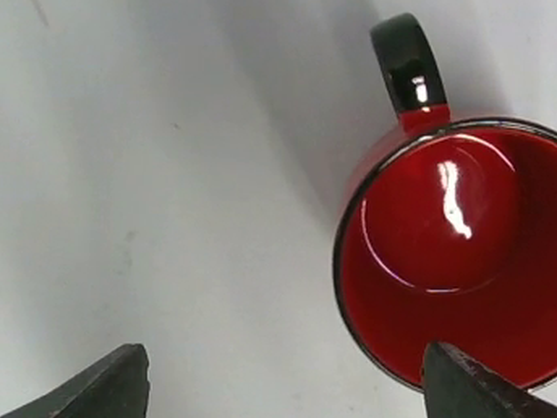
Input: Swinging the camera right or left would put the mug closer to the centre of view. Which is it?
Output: right
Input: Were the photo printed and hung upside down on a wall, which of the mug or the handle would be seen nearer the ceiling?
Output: the mug
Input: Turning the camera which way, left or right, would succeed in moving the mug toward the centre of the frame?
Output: right
